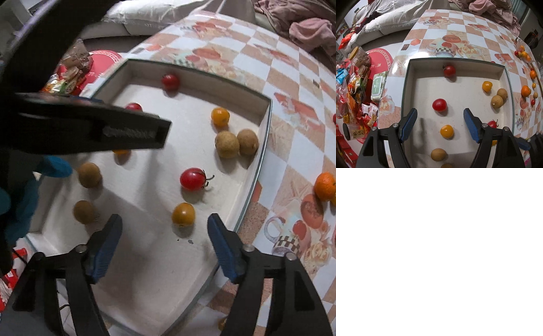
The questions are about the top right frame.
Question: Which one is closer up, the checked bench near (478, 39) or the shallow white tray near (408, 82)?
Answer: The shallow white tray

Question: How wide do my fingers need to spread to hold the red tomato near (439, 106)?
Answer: 2.4 cm

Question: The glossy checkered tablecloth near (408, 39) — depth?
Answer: 19.9 cm

